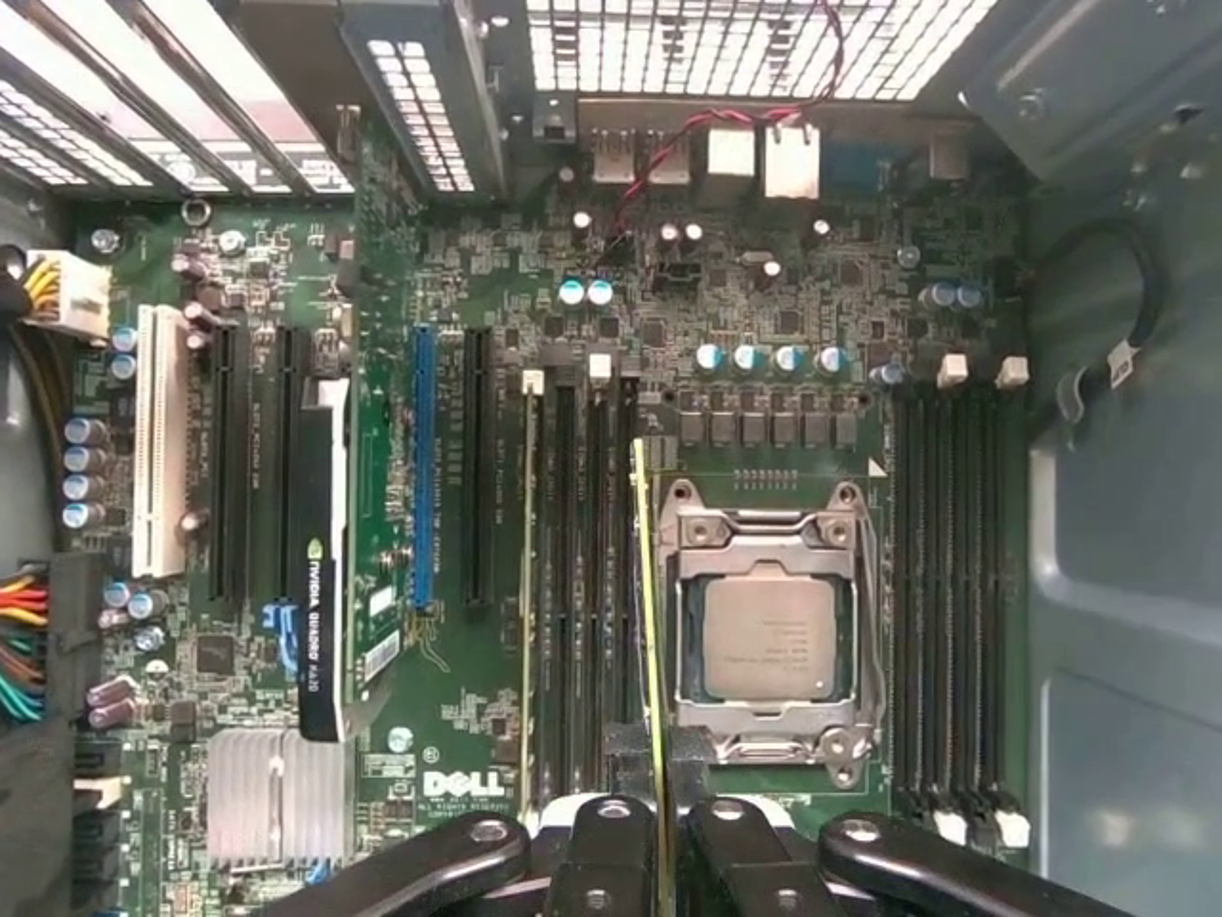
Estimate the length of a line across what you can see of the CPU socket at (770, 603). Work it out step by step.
Physical size ≈ 8.3 cm
Edges: (766, 511), (777, 763)
Size in the image = sqrt((777 - 766)^2 + (763 - 511)^2) = 252 px
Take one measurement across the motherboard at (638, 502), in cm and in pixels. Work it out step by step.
Physical size ≈ 31.7 cm
Edges: (74, 537), (1025, 478)
Size in the image = sqrt((1025 - 74)^2 + (537 - 478)^2) = 953 px
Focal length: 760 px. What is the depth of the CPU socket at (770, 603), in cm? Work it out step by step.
Distance from the camera = focal length * physical size / size in the image = 760 * 8.3 / 252 = 25.0 cm
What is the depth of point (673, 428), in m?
0.254
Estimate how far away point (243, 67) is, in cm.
17.3
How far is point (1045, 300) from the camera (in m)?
0.250
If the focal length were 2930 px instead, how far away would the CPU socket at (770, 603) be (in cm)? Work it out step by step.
Distance from the camera = focal length * physical size / size in the image = 2930 * 8.3 / 252 = 96.5 cm
